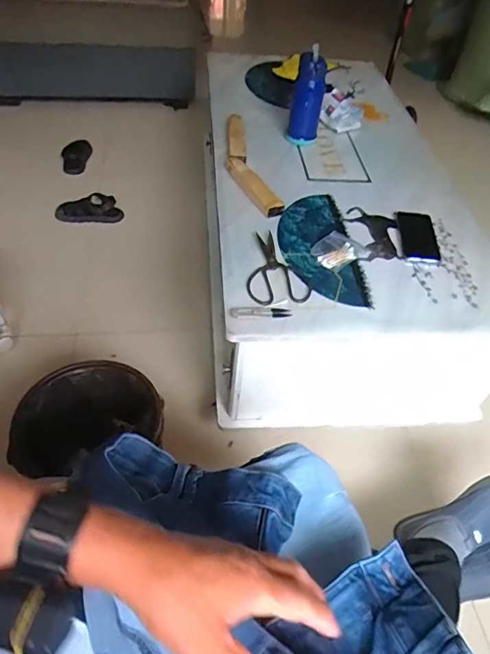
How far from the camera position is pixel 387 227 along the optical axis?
1.025m

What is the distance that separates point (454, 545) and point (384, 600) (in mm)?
442

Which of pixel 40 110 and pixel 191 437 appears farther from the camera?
pixel 40 110

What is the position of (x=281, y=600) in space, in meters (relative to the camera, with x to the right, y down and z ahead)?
(0.026, 0.191, 0.327)

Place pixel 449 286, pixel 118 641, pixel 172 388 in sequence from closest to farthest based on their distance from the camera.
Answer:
pixel 118 641
pixel 449 286
pixel 172 388

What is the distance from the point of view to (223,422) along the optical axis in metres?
1.009

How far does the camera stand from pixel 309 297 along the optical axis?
2.797ft

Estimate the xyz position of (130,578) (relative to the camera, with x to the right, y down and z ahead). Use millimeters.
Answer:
(-75, 165, 308)

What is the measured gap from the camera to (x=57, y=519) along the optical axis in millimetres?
311

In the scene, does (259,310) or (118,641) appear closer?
(118,641)

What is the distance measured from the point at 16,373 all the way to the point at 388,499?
0.980 meters

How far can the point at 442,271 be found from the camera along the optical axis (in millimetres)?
937

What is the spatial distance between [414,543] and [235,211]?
0.714 meters

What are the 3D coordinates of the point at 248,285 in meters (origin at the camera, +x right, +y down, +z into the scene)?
(0.006, -0.076, 0.860)

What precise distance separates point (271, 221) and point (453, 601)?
0.744 m

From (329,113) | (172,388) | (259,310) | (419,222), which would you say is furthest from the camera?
(329,113)

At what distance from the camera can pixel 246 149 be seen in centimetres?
116.3

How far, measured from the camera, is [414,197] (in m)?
1.116

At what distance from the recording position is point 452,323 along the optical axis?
84.9 cm

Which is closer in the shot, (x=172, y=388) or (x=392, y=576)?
(x=392, y=576)

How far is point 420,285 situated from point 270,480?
22.17 inches

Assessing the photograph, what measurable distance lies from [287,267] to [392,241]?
0.258 meters

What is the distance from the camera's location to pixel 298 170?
3.743 feet
